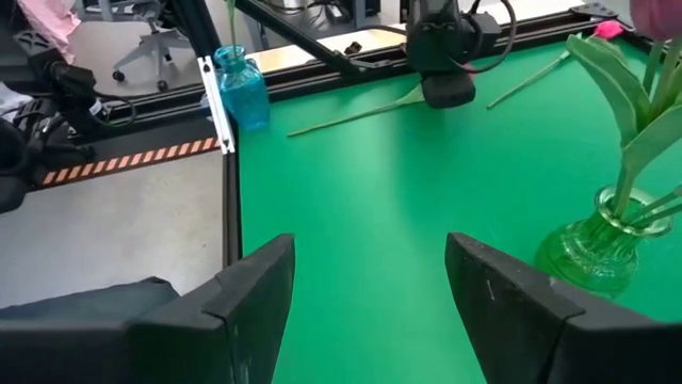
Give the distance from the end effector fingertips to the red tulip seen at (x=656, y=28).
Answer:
approx. 15.0 cm
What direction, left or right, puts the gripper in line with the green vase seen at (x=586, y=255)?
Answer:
right
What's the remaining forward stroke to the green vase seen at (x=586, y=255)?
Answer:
approx. 15.9 cm
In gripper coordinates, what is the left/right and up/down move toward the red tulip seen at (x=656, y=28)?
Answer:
12.0 cm right, 6.7 cm up
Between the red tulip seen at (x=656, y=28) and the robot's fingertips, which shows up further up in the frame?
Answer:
the red tulip seen at (x=656, y=28)
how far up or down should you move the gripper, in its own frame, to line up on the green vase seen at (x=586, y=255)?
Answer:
10.1 cm down
